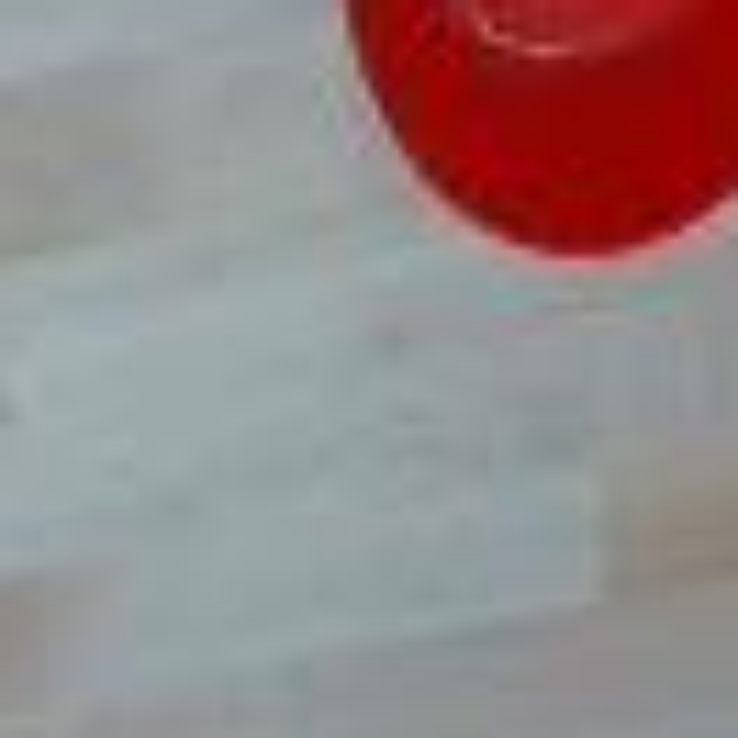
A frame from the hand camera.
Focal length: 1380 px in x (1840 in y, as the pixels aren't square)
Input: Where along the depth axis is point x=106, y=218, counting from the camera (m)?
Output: approx. 0.359 m
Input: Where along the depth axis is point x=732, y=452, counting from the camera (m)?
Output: approx. 0.394 m
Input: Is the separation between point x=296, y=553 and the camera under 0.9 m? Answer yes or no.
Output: yes
